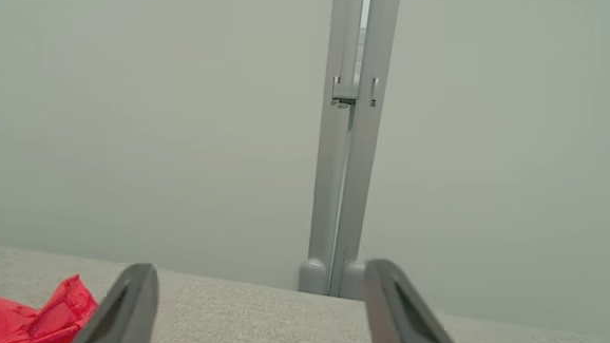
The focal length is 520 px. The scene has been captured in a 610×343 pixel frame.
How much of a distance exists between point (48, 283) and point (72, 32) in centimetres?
38.0

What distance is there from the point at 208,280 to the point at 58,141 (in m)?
0.388

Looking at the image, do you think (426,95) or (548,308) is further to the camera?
(548,308)

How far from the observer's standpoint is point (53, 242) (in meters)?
0.753

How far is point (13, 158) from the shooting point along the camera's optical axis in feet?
2.342

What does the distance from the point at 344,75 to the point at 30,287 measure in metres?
0.420

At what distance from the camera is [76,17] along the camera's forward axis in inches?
25.34

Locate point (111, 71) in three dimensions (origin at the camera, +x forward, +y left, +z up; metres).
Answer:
(0.660, 0.248, 0.129)

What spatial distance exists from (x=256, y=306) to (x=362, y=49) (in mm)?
354

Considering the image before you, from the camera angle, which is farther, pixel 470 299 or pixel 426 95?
pixel 470 299

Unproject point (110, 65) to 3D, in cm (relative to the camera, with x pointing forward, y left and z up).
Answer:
(65.9, 24.9, 13.6)

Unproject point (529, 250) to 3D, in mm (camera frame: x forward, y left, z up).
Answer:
(684, -281, -102)

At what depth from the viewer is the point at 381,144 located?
2.173ft

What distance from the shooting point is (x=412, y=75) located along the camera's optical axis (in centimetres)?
63.4

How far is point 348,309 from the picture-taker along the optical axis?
16.56 inches

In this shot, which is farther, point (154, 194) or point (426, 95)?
point (154, 194)

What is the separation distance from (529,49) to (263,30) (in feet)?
0.963

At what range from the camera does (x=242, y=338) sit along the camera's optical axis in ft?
1.148

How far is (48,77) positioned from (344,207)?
429 millimetres

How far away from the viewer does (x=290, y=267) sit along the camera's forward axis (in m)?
0.724

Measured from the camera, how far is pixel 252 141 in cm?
67.2
